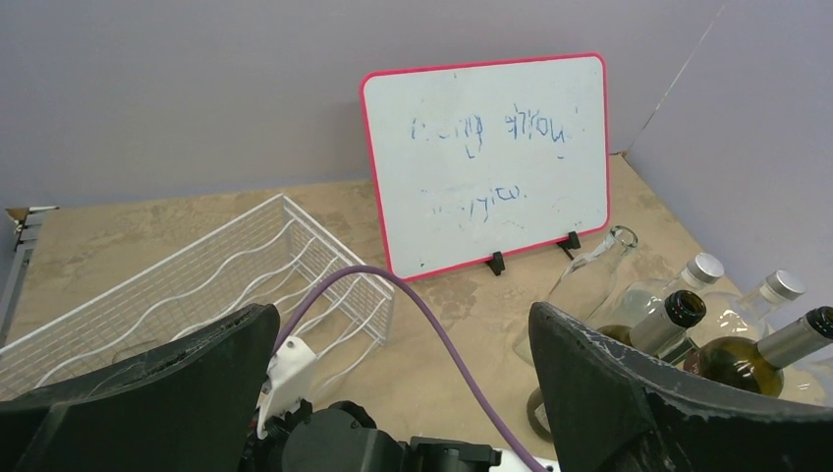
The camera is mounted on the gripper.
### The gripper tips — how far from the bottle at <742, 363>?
Measured from the fingertips, the bottle at <742, 363> is 0.428 metres away.

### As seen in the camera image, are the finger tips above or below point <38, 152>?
In the camera image, the finger tips are below point <38, 152>.

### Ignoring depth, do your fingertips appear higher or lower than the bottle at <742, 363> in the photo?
The fingertips are higher in the photo.

